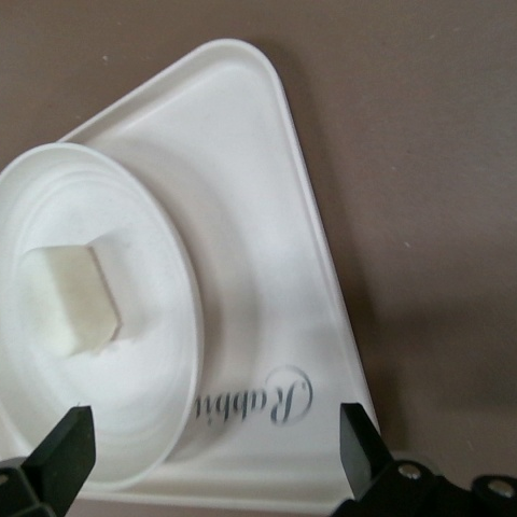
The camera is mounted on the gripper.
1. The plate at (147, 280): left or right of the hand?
left
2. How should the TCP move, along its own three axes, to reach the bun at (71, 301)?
Move the gripper 8.2 centimetres left, 3.1 centimetres up and 6.5 centimetres forward.
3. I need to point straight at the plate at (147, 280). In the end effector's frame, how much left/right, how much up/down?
Go 4.5 centimetres left and 3.9 centimetres up.
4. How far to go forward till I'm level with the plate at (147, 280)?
Approx. 8.3 centimetres.
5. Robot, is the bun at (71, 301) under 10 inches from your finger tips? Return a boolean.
true
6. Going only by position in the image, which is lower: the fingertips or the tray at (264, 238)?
The fingertips are lower in the image.
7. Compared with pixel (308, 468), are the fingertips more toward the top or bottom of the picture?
The fingertips are closer to the top edge than pixel (308, 468).
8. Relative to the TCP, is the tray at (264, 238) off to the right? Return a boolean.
true
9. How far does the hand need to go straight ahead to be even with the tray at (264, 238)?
The tray at (264, 238): 4.5 centimetres.
